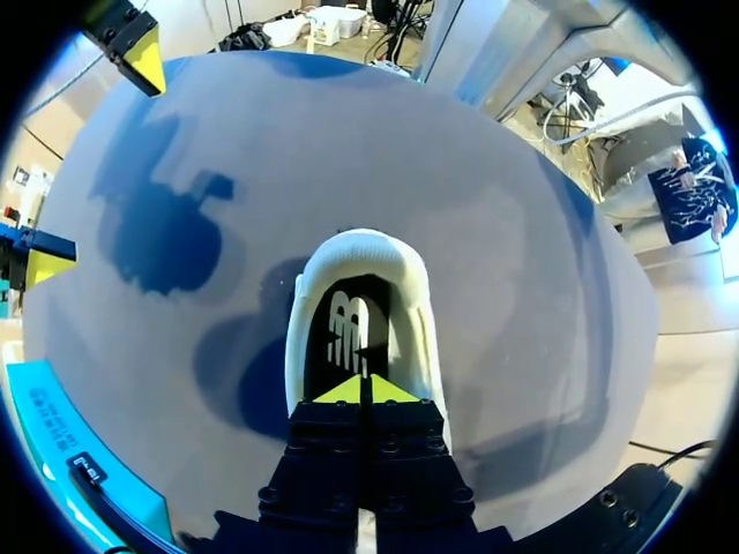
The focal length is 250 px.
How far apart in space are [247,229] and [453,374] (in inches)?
8.77

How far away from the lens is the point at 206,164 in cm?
19.2

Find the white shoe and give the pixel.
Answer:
(410, 304)

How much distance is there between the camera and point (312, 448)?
60mm

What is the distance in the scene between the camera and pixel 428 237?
21.2 centimetres

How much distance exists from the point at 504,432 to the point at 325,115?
395mm

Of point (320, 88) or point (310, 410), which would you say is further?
point (320, 88)

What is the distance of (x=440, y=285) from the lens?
0.21 metres

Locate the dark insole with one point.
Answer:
(352,330)

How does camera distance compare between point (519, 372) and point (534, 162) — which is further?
point (534, 162)

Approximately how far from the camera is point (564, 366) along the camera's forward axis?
0.22 metres

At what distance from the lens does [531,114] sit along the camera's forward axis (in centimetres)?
135.1

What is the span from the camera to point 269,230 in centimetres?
19.4

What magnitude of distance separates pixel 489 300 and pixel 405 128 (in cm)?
20.0

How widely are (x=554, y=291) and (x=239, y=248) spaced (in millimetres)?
338

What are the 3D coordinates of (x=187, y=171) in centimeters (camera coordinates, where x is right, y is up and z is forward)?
(-19.3, 11.9, 18.9)

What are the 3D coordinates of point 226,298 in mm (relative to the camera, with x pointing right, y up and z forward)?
(-119, -13, 182)

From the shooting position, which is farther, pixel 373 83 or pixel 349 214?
pixel 373 83

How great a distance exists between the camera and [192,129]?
194 mm
